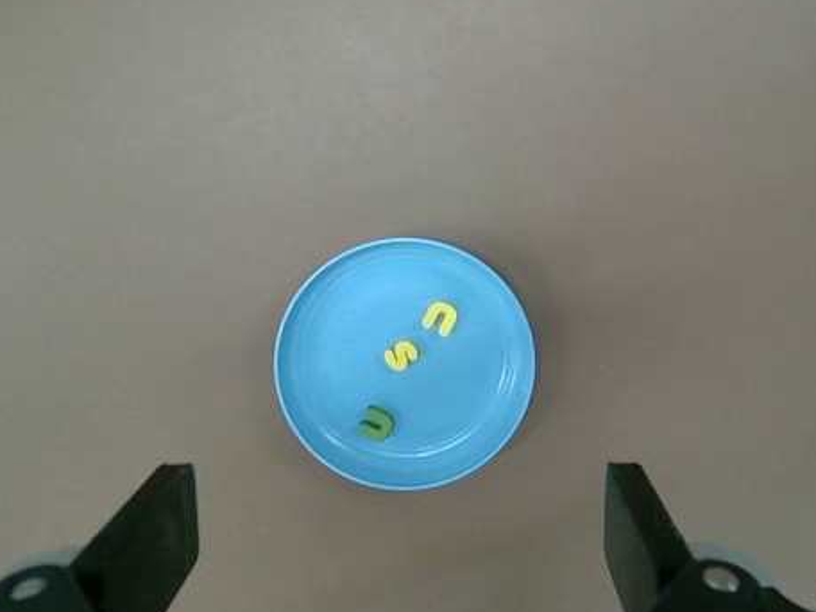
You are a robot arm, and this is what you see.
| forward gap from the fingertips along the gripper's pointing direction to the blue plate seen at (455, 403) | 14.8 inches |
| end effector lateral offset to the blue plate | 0.6 inches to the right |
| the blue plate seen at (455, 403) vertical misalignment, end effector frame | 4.7 inches down |
